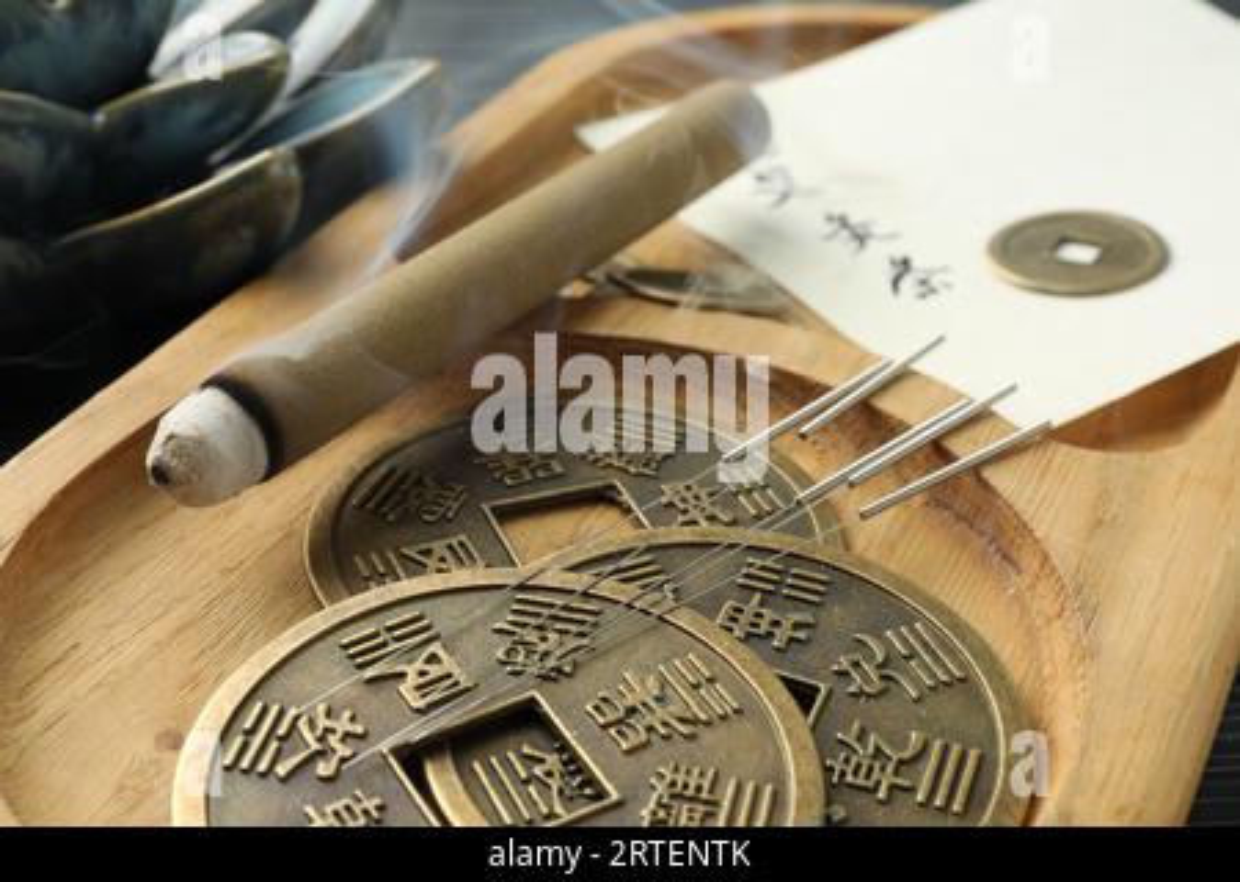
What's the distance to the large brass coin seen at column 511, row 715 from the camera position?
The camera is separated from the large brass coin seen at column 511, row 715 by 19.6 centimetres.

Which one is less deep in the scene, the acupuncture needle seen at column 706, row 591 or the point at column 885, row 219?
Looking at the acupuncture needle seen at column 706, row 591 and the point at column 885, row 219, the camera sits closer to the acupuncture needle seen at column 706, row 591.

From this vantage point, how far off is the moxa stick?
From the lens, the moxa stick is about 22.9 centimetres away.

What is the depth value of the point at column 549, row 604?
The z-distance from the camera to the point at column 549, row 604 is 20.3 centimetres.

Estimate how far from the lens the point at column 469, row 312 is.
The point at column 469, row 312 lies at roughly 23.1 centimetres from the camera.

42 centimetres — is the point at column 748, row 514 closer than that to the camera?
Yes.

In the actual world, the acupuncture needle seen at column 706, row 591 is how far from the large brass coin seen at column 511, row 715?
A string stretched from the acupuncture needle seen at column 706, row 591 to the large brass coin seen at column 511, row 715 would measure 2.0 centimetres.

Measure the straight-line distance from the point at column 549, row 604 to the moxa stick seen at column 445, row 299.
The 3D distance between the point at column 549, row 604 and the moxa stick seen at column 445, row 299 comes to 3.6 centimetres.

